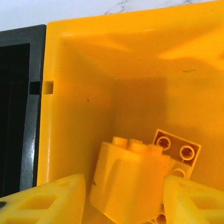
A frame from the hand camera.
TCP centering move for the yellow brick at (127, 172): right by 0.2 cm; up by 0.1 cm
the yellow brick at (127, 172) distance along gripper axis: 0.7 cm
